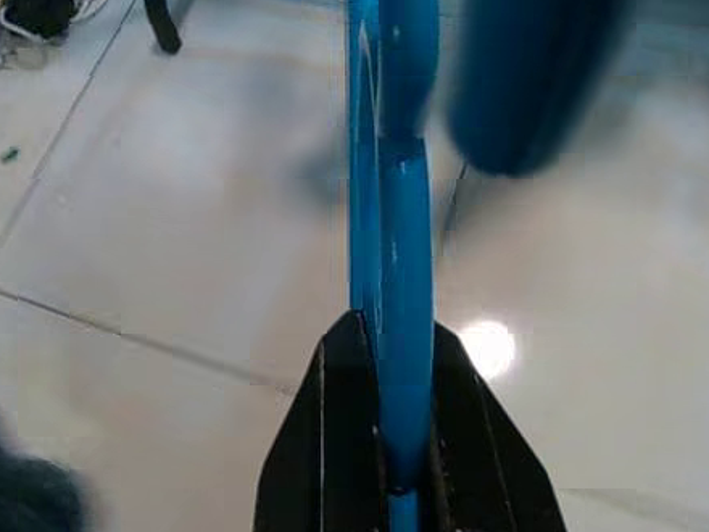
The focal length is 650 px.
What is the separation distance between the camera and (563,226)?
826mm

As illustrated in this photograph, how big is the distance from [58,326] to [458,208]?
0.519 meters

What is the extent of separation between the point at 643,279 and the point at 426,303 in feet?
2.643

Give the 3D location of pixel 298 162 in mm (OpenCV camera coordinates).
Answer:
(-75, -139, 867)

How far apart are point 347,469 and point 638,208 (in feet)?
2.782

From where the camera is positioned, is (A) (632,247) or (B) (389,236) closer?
(B) (389,236)

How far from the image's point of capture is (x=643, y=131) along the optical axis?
87.4 cm

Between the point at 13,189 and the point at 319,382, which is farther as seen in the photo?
the point at 13,189

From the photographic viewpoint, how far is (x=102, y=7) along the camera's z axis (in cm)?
98.8

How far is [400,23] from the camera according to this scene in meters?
0.064

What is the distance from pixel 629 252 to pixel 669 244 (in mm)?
51

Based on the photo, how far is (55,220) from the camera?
2.780 ft

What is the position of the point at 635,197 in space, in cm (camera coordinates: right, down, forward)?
(35.5, -8.7, 83.9)

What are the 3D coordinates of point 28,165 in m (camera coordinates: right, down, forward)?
(-0.452, -0.140, 0.881)

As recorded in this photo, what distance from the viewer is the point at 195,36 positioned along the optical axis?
95.7 cm

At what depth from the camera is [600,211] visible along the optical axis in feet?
2.730

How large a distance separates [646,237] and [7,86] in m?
0.911

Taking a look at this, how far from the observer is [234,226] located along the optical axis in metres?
0.836

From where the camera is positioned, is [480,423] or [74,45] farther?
[74,45]

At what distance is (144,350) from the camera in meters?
0.781

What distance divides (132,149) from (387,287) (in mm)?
886
